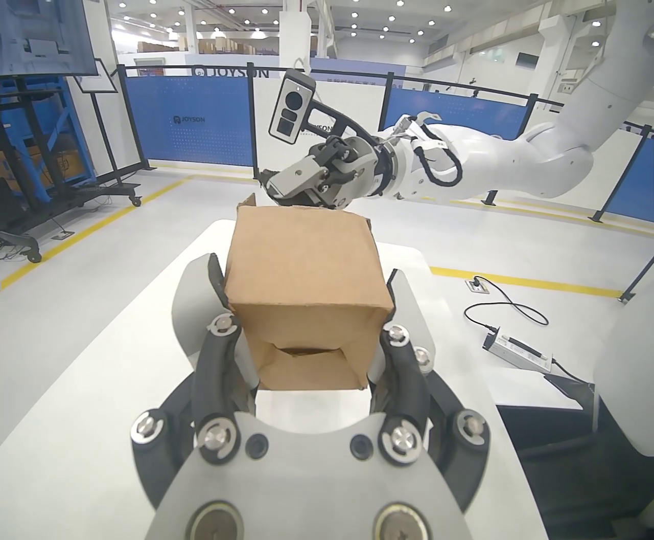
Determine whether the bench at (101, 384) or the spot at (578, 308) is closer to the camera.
the bench at (101, 384)
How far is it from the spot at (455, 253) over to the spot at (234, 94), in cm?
275.5 centimetres
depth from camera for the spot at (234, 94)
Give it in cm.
257.7 centimetres
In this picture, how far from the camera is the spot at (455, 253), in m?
1.930 metres
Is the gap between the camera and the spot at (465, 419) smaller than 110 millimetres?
yes
